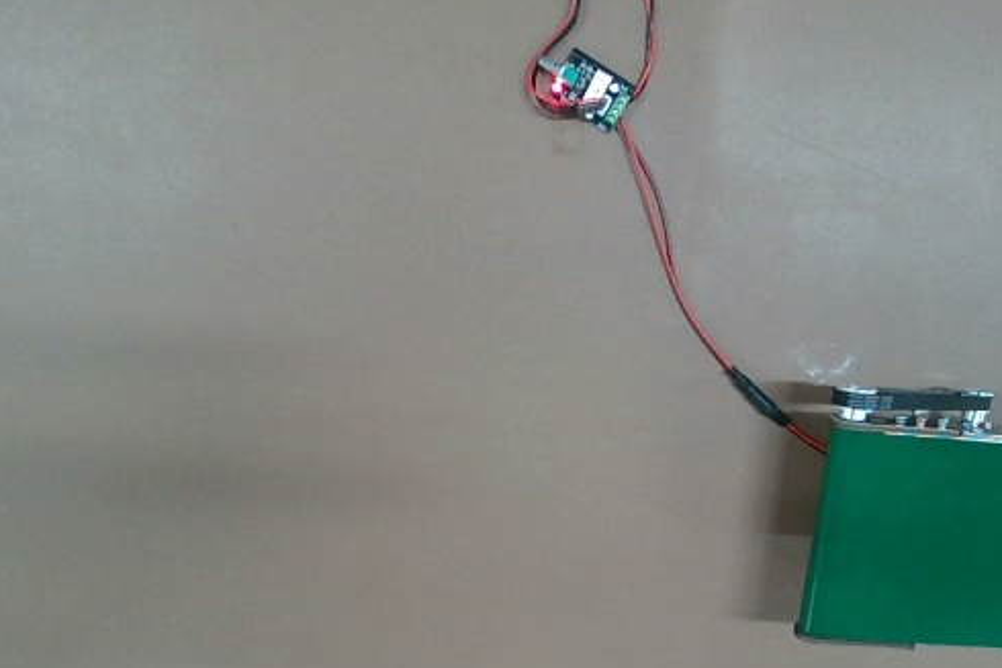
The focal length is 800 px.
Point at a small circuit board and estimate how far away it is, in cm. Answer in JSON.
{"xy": [585, 84], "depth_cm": 52.0}
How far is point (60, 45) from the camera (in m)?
0.516
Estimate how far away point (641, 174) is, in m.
0.543
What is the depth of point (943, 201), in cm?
55.2
